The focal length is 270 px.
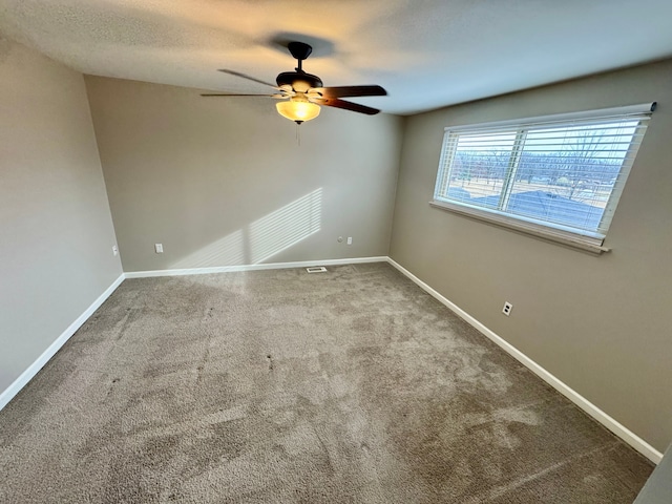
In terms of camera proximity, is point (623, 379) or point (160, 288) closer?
point (623, 379)

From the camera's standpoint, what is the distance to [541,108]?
2090 millimetres

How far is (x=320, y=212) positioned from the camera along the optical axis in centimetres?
386

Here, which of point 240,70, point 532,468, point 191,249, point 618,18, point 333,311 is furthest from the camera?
point 191,249

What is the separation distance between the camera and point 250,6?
125 centimetres

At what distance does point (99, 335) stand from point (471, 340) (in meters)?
3.31

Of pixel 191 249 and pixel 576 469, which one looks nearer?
pixel 576 469

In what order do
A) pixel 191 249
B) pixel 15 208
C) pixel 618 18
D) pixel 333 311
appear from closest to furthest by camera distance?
pixel 618 18 < pixel 15 208 < pixel 333 311 < pixel 191 249

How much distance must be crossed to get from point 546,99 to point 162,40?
107 inches

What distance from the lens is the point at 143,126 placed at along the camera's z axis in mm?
2912

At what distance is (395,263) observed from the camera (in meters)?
4.25

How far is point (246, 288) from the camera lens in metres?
3.27

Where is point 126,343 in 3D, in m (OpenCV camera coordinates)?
(-1.73, 0.76, 2.23)

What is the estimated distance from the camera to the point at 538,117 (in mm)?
2102

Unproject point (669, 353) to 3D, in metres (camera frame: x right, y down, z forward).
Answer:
(1.84, 0.56, 1.49)

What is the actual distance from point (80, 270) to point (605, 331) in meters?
4.16

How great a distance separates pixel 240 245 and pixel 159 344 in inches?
65.4

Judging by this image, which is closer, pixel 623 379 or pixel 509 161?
pixel 623 379

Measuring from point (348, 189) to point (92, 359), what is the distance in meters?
3.22

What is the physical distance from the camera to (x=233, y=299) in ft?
9.80

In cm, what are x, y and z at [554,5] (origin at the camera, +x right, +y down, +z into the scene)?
(89, -100, 110)

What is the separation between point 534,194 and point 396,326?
5.42 ft

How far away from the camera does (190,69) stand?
2291 mm
